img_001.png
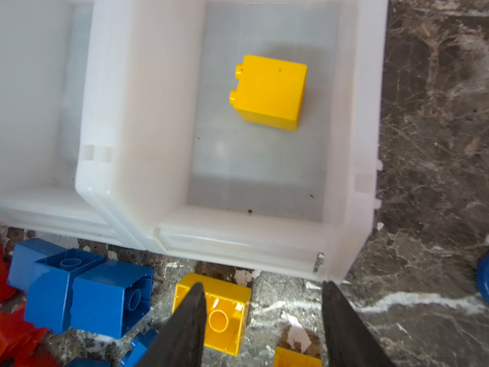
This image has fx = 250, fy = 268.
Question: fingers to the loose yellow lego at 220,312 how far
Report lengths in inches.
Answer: around 3.3 in

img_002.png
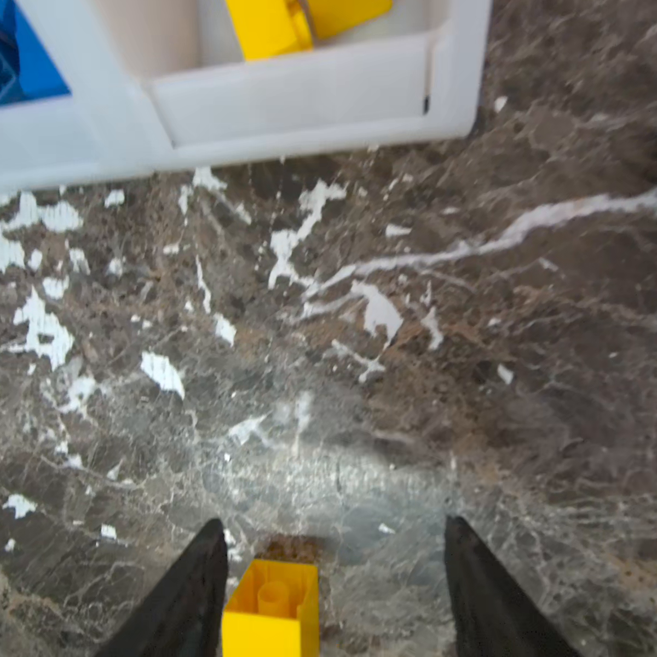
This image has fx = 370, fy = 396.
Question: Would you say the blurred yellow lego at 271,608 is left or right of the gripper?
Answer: left

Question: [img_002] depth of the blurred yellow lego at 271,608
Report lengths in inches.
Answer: around 5.7 in

